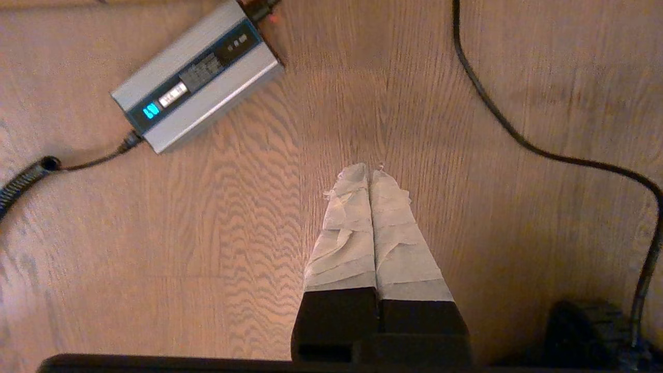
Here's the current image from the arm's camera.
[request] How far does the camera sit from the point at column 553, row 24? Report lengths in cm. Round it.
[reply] 49 cm
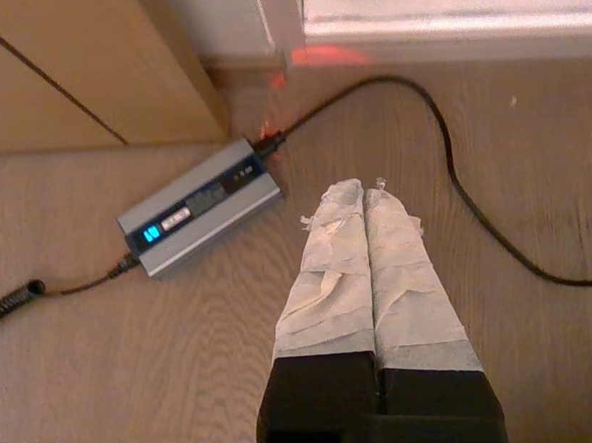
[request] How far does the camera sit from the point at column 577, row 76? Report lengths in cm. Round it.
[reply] 72 cm
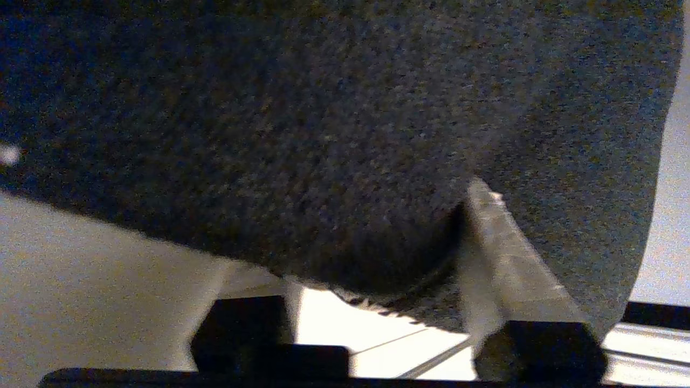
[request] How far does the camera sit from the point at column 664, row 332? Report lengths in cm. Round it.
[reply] 41 cm
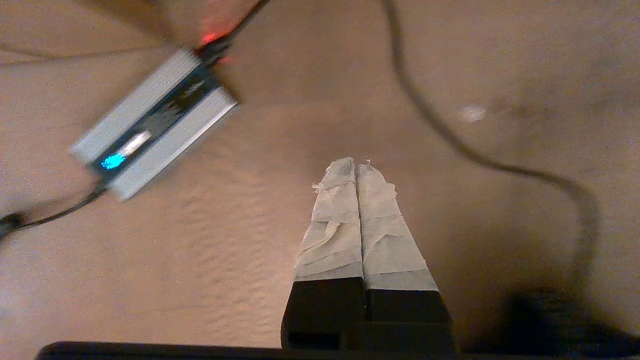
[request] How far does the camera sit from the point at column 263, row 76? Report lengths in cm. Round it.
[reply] 51 cm
